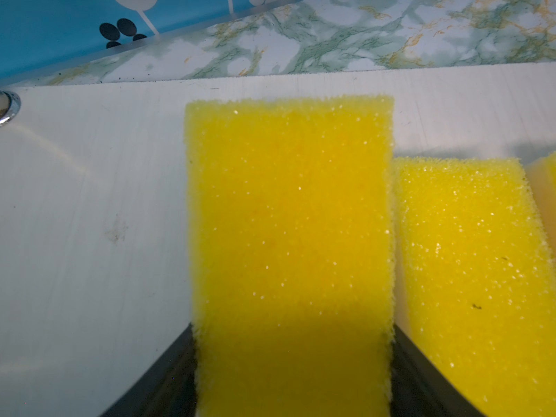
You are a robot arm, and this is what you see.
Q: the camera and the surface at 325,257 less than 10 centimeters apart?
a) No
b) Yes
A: b
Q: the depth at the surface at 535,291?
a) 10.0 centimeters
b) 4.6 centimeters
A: a
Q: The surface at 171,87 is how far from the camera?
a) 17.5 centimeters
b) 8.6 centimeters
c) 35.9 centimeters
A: a
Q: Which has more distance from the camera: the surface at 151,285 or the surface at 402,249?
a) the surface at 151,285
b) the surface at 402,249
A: a
